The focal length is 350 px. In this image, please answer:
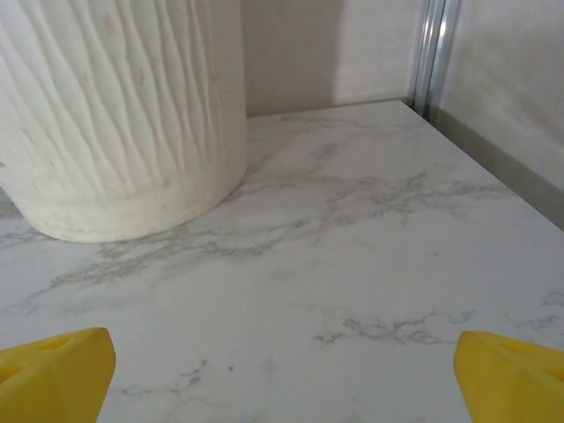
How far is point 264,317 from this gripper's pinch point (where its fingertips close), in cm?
12.4

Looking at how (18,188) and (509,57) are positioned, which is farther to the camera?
(509,57)

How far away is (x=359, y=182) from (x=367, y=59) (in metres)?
0.22

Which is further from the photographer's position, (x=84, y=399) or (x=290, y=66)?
(x=290, y=66)

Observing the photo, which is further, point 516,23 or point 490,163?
point 490,163

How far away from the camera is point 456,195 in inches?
11.95

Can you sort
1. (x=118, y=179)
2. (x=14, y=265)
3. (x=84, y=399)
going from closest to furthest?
(x=84, y=399), (x=118, y=179), (x=14, y=265)

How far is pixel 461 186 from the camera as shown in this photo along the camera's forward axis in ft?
1.03

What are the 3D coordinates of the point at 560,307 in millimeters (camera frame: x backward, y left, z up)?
(-207, -169, -56)

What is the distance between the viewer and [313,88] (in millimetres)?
467

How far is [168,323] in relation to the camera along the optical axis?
0.699 feet

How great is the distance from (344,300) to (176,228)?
14.9 cm

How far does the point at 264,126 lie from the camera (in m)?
0.44

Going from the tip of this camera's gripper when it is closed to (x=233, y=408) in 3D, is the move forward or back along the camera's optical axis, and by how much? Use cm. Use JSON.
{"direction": "forward", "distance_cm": 7.9}

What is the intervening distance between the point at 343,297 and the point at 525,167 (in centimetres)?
25.8

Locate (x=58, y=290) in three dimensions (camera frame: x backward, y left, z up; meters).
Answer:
(-0.240, 0.156, -0.053)

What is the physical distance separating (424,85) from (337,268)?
345 millimetres

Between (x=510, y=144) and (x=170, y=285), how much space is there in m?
0.36

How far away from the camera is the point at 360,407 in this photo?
0.17 metres

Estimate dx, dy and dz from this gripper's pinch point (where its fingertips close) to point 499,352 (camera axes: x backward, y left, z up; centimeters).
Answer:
(1.7, -4.8, 0.5)

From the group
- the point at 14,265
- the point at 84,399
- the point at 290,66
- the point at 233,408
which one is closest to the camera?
the point at 84,399

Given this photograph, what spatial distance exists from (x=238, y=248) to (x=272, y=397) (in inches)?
4.52

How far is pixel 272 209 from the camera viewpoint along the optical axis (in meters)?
0.30

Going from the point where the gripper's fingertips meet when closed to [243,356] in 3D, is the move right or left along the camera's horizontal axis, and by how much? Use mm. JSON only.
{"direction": "left", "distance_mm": 22}

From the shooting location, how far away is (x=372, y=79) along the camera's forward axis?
47.1 cm

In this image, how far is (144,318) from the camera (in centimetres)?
21.8

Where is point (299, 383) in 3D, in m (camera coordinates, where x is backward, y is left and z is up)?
(-0.180, -0.009, -0.088)
